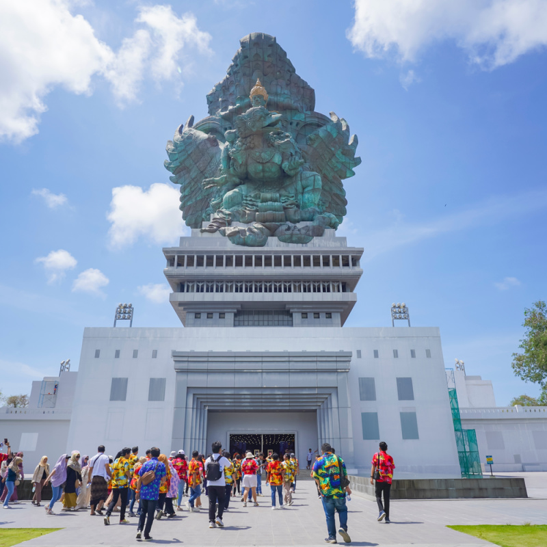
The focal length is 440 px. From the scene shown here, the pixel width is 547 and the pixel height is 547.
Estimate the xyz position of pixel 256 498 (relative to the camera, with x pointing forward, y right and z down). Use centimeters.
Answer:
(1638, -62, 827)

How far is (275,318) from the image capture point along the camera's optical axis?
4784 cm

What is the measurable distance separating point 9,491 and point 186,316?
1259 inches

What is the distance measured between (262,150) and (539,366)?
38028 millimetres

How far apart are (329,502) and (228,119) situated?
60.6m

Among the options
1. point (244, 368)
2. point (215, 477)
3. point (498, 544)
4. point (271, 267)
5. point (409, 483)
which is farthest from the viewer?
point (271, 267)

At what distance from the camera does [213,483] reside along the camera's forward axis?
11289 mm

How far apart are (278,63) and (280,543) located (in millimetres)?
65864

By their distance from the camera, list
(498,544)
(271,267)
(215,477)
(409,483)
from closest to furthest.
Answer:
(498,544) < (215,477) < (409,483) < (271,267)

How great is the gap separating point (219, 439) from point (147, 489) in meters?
24.1

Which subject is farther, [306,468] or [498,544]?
[306,468]

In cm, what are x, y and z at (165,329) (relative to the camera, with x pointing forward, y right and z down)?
(3503, -849, 439)

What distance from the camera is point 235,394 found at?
3012cm

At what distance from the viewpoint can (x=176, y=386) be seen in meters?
30.2

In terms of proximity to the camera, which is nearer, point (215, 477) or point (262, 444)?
point (215, 477)

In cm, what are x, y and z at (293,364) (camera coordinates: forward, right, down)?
(3067, 139, 625)

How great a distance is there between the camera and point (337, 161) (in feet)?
204

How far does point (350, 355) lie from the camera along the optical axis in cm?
3084

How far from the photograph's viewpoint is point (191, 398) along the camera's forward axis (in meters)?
29.9

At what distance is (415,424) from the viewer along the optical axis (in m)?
31.7

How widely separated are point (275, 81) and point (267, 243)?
2844 cm

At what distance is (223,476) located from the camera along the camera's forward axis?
11.6 m

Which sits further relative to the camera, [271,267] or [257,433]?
[271,267]
